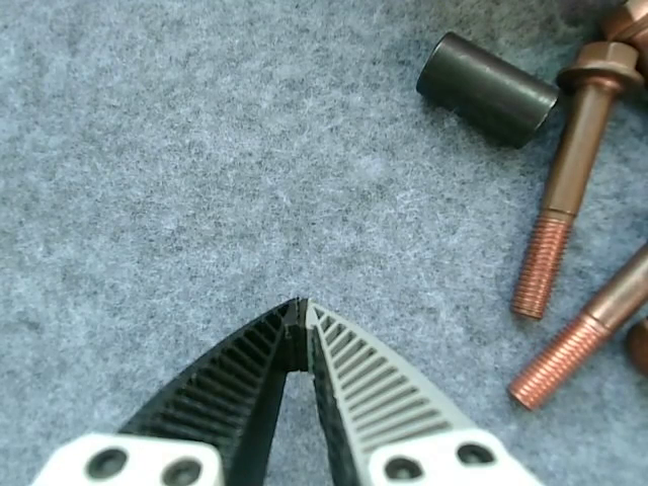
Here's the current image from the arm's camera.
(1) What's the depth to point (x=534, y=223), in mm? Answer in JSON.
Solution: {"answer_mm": 127}
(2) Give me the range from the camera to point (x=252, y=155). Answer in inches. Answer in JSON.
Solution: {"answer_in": 5.3}
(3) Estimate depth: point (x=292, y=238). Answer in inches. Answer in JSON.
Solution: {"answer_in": 5.3}
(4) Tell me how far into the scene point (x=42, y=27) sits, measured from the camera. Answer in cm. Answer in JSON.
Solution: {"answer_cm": 14.0}
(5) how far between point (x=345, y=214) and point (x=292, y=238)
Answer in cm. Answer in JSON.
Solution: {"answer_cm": 1.7}
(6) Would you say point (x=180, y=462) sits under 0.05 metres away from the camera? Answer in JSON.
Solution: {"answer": false}
